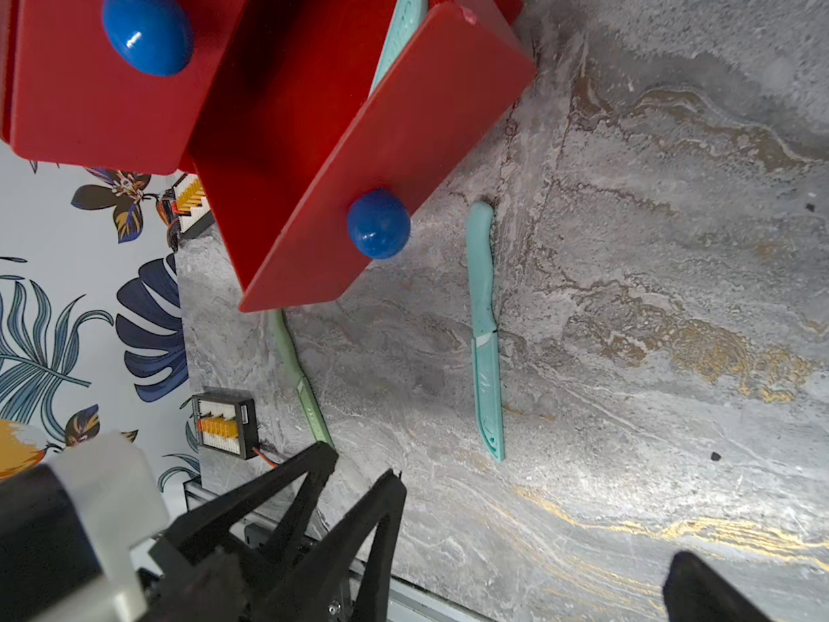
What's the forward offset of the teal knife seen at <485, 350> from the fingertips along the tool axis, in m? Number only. 0.209
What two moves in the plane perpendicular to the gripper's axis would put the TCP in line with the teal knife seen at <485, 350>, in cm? 1.9 to the right; 6.2 down
